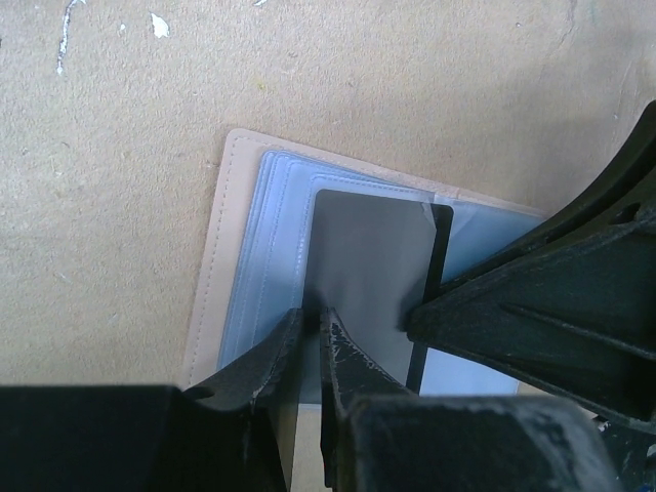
the grey credit card at 370,256 side relative to gripper (left/right): Right.
forward fingertip travel left to the grey credit card at 370,256: 0.026 m.
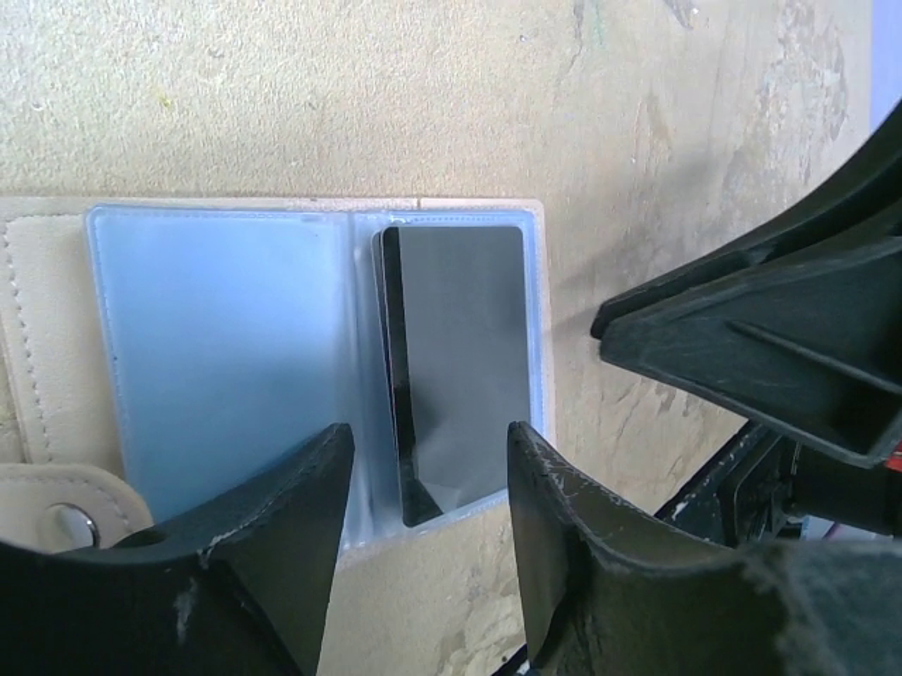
the card holder at 212,352 side relative to gripper (left/right): Left.
forward fingertip travel left to the dark grey credit card at 458,352: 0.030 m.
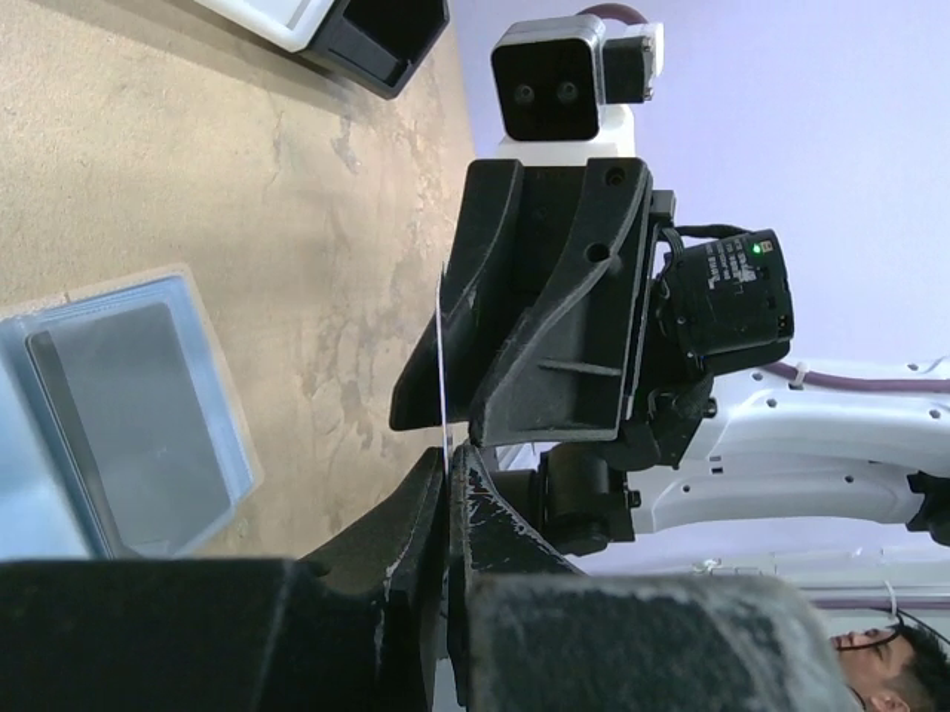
forward fingertip travel left to the card at 440,356: 0.031 m.
